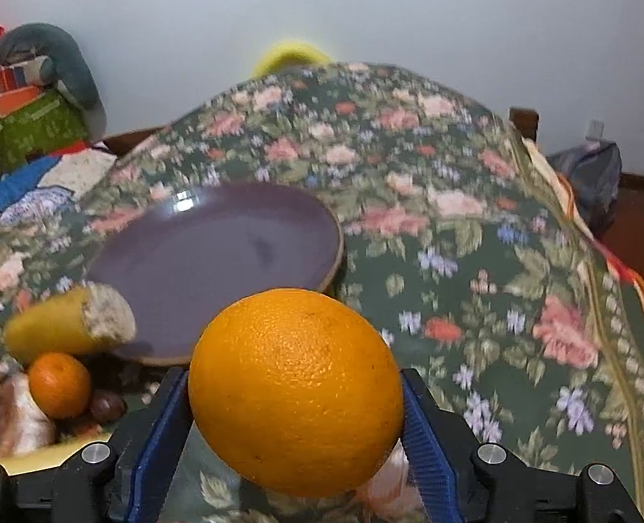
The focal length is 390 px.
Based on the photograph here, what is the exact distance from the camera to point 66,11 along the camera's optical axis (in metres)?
1.179

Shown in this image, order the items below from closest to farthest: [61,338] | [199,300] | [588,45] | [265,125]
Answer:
[61,338] → [199,300] → [265,125] → [588,45]

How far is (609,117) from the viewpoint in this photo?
50.14 inches

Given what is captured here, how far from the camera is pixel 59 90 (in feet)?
4.306

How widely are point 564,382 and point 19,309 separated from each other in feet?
1.301

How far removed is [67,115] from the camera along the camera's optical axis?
4.570 ft

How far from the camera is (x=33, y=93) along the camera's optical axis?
1.206 meters

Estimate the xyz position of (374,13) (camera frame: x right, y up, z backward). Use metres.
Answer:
(0.203, 0.881, -1.197)

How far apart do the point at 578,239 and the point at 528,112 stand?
634 mm

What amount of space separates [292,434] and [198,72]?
1.597 m

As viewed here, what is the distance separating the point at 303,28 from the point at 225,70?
0.349m

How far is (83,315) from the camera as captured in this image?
17.0 centimetres

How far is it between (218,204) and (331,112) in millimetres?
284

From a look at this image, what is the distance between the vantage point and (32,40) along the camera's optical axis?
1.116 meters

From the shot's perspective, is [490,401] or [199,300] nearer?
[490,401]

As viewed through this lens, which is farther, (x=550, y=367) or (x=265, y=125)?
(x=265, y=125)

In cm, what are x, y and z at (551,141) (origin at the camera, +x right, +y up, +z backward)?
(97.2, 51.0, -140.9)

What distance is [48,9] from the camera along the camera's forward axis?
115.9 cm

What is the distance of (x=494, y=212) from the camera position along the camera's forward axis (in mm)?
326

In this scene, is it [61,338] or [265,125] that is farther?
[265,125]

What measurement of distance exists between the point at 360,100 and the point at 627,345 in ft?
1.575

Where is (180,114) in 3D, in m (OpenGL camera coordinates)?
(-0.581, 0.623, -1.504)

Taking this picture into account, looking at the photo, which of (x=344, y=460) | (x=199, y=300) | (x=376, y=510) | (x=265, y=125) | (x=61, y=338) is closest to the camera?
(x=344, y=460)
